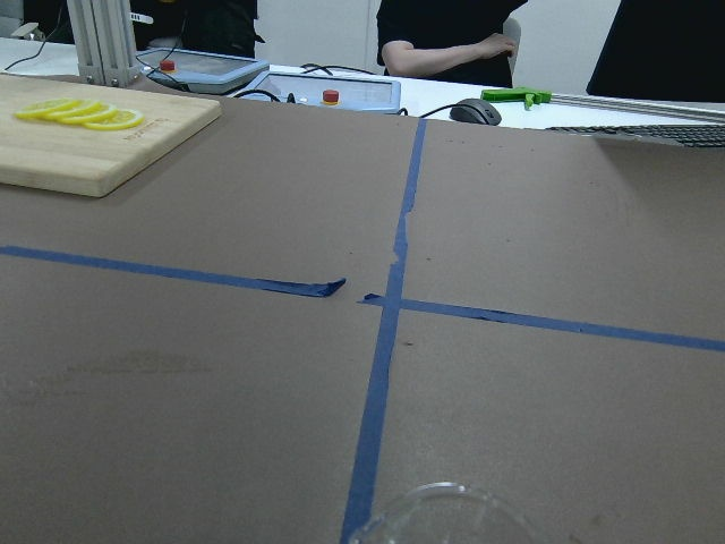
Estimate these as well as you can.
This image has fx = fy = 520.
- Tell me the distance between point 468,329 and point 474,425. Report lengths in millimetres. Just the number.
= 73
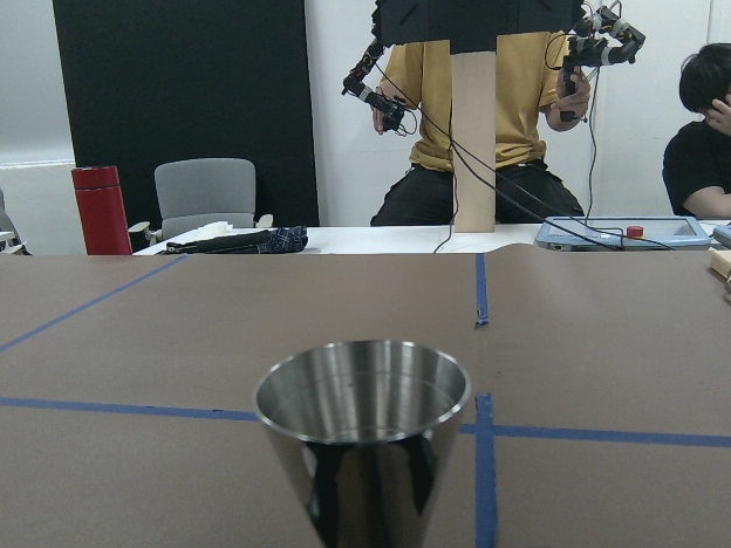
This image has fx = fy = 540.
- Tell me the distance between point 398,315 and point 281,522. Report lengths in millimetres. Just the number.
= 267
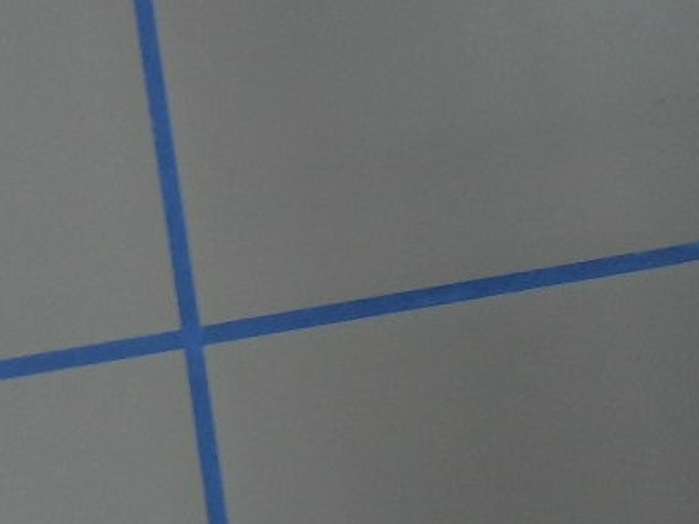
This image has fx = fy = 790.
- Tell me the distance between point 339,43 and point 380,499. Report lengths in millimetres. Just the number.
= 251
